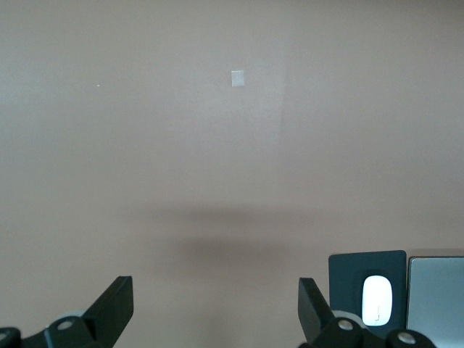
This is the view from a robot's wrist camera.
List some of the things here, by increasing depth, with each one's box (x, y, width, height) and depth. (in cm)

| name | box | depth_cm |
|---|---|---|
| small white square | [231, 70, 13, 17] | 54.9 |
| white computer mouse | [362, 276, 30, 50] | 57.6 |
| gray laptop | [407, 257, 57, 91] | 58.1 |
| black mouse pad | [328, 250, 79, 88] | 58.9 |

